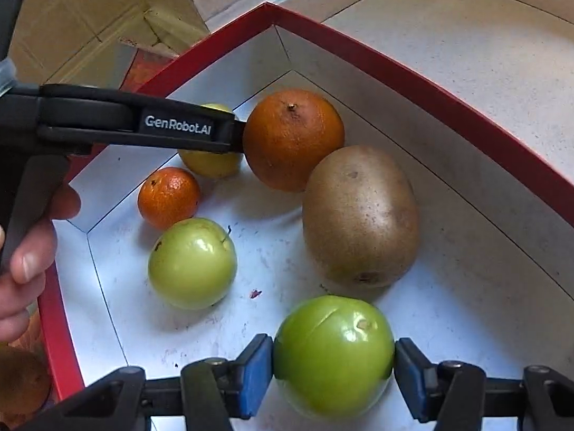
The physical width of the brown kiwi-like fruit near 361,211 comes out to 2.0 in.
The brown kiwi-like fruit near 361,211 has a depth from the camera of 6.3 in.
